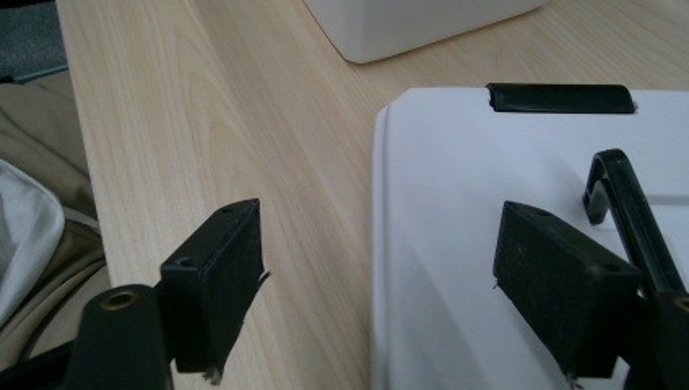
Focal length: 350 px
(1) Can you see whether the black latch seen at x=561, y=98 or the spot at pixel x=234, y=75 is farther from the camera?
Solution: The spot at pixel x=234, y=75
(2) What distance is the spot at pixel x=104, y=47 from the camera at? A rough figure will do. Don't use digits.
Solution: Twenty-three centimetres
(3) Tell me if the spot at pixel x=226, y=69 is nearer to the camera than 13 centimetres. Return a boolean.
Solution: False
